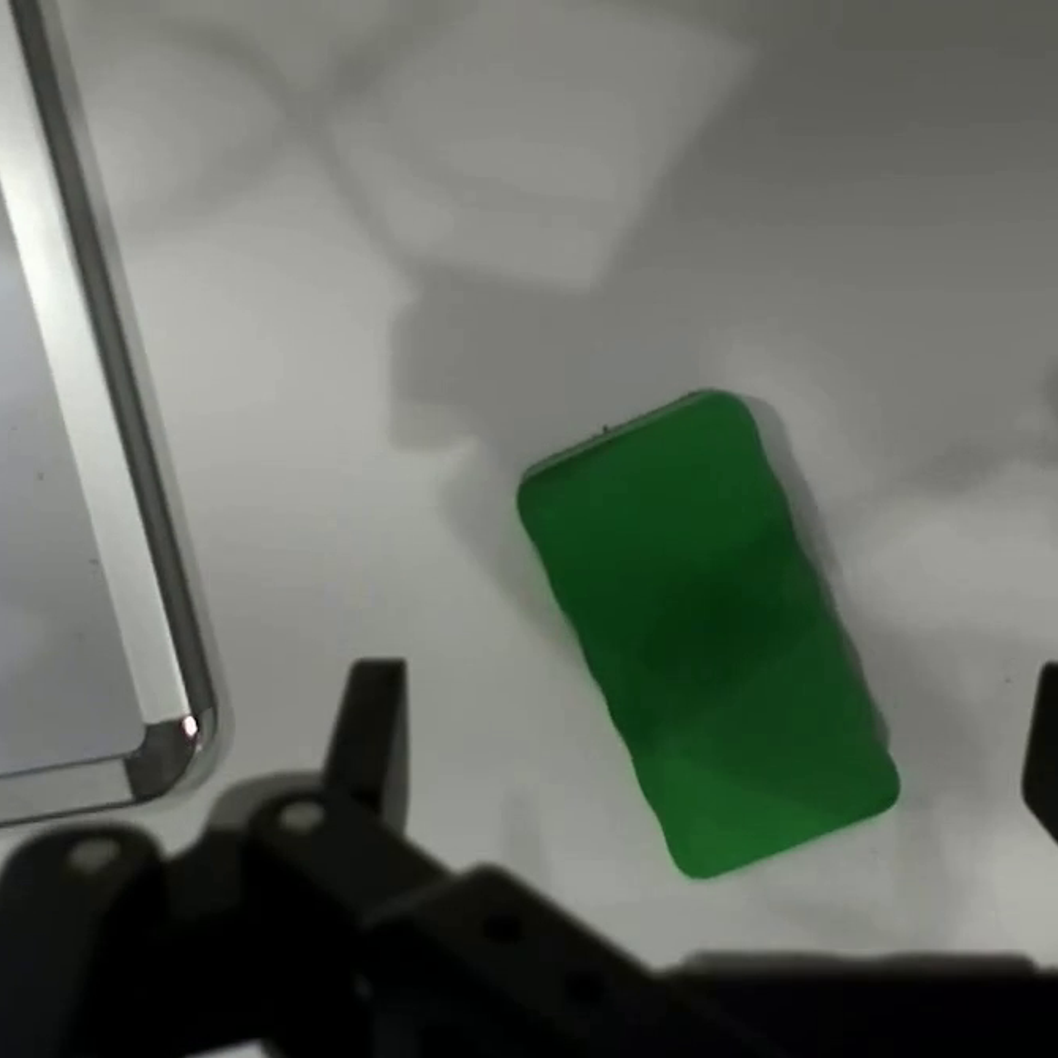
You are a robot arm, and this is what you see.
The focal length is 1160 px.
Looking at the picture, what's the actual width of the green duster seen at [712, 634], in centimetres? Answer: 5.6
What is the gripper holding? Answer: The gripper isn't holding anything.
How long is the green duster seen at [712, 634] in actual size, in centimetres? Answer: 10.6
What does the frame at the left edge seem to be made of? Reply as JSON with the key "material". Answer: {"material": "metal"}
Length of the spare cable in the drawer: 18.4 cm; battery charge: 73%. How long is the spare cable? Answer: 18.4 cm
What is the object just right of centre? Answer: a green wavy-sided block, like a sponge or duster
